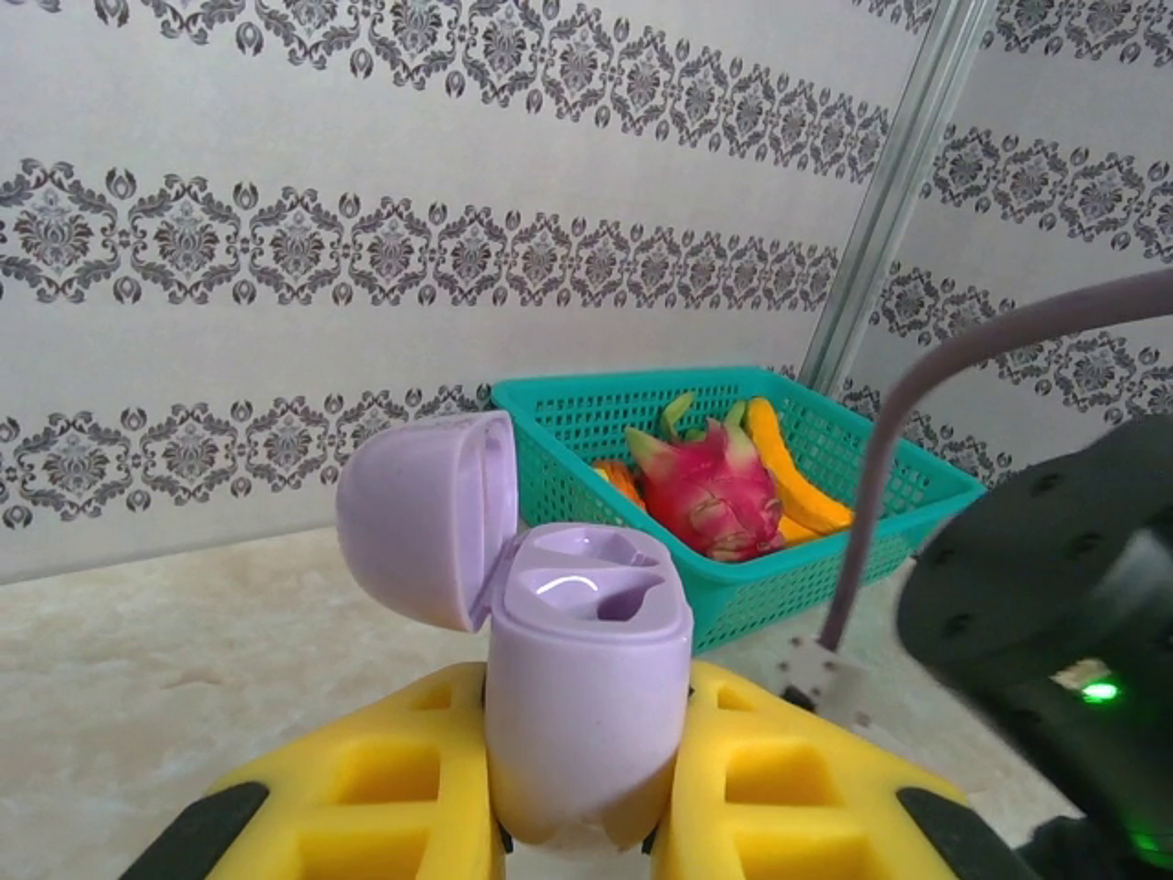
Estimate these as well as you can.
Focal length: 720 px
Operator: After a horizontal flip of the image, would the lid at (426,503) sit on the right side of the dragon fruit at (706,486)?
Options: yes | no
Robot: yes
Operator: If the box drawn around the lid is expanded until it covers the dragon fruit at (706,486) too, which vertical edge of the box stays where it was, the right or left one?
Options: left | right
Robot: left
